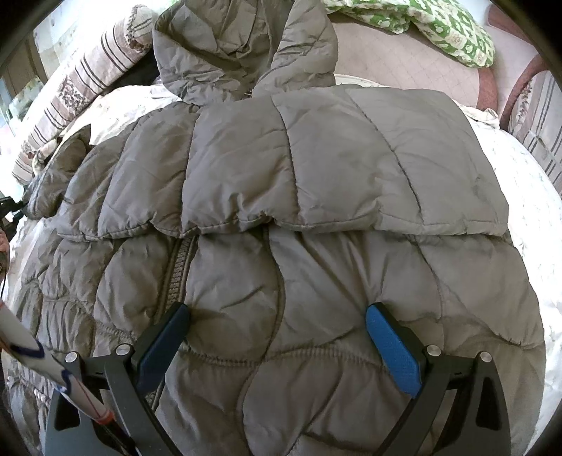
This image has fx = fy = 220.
> How far away from the viewer does the grey quilted puffer jacket at pixel (281, 196) sit in millimeters? Roughly is fine. Don't use digits.
one hundred nine millimetres
> Which is farther from the spot the photo was taken from, the point at (399, 397) or the zipper at pixel (177, 270)?
the zipper at pixel (177, 270)
> Please tell me the depth of the point at (348, 76) as seen from the camera. Give it in millimeters. Roughly is fine. Don't use digits.
three hundred four millimetres
> Say how far the grey quilted puffer jacket at pixel (281, 196) is from the point at (348, 76). Give it in millimeters. Roughly is fine. Don't use digits.
three hundred seventy-five millimetres
> Can you tell how far the point at (225, 279) is from the camera in millimeters? Roughly is fine. Don't use digits.
one hundred eight millimetres
